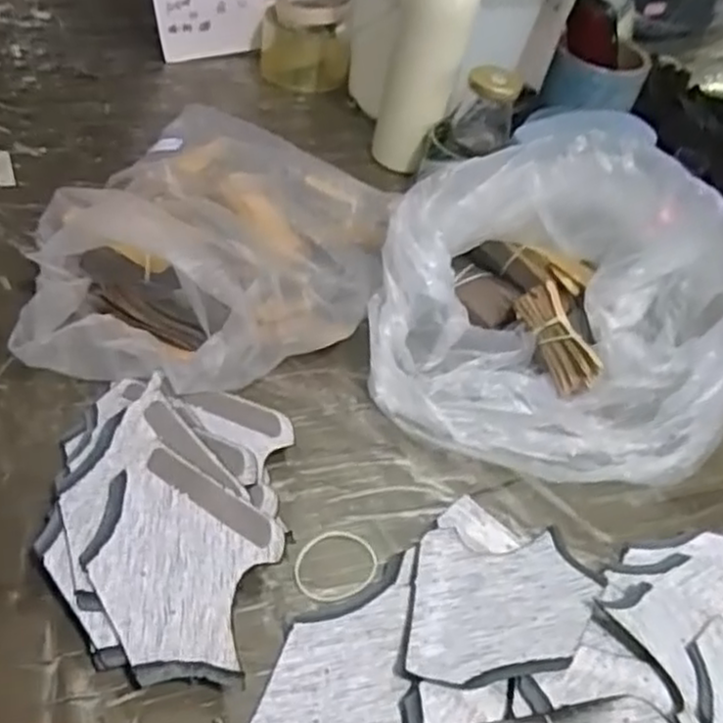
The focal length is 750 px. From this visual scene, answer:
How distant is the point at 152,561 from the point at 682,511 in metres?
0.37

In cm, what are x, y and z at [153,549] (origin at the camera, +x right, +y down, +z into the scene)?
(-11.9, 10.7, 41.2)

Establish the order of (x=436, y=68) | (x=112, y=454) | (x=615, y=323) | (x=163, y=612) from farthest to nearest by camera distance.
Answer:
(x=436, y=68) > (x=615, y=323) > (x=112, y=454) > (x=163, y=612)

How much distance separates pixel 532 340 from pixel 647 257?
10.3cm

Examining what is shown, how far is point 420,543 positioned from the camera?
0.47 metres

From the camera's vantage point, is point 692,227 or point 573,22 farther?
point 573,22

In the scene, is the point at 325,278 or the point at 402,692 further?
the point at 325,278

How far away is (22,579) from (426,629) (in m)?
0.23

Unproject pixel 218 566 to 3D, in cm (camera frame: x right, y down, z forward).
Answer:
(-8.2, 11.7, 41.4)

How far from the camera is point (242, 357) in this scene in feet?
1.69

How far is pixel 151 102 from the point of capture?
2.668 feet

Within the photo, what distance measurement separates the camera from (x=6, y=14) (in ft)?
2.86

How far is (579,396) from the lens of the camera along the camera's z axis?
59.2 cm

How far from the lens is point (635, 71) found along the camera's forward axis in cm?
81.7

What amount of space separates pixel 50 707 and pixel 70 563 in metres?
0.07

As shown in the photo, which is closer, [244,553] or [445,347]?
[244,553]

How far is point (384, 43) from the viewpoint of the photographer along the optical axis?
0.80m

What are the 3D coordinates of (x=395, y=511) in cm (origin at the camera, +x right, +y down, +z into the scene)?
(2.1, 10.0, 49.2)

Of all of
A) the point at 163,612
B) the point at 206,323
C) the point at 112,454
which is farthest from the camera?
the point at 206,323

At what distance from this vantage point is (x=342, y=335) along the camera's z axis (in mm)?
555

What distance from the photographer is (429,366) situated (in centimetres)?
55.6

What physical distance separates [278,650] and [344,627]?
0.130 feet

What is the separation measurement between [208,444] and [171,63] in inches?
23.03
